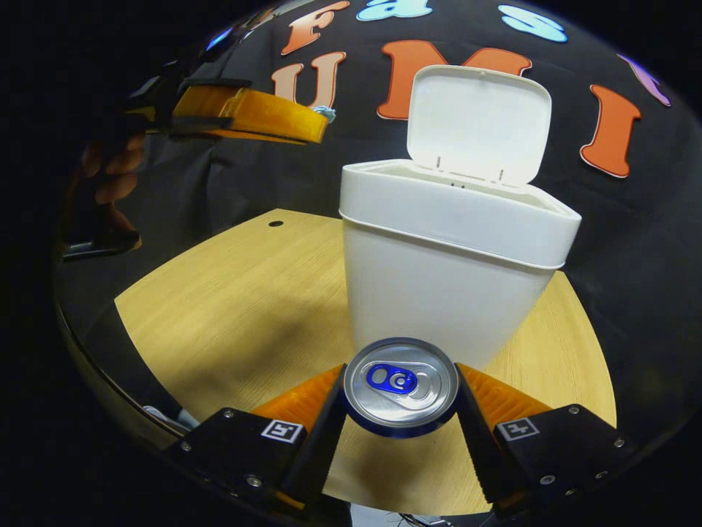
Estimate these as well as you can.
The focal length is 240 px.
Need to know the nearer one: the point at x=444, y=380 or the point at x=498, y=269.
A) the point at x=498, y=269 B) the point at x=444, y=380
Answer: B
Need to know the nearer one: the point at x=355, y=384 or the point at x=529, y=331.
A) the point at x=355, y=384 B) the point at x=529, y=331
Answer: A
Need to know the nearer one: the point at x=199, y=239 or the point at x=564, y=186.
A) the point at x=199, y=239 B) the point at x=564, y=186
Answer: B
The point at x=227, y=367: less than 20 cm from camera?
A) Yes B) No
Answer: B
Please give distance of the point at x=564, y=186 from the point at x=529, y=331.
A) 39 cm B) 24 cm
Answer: A
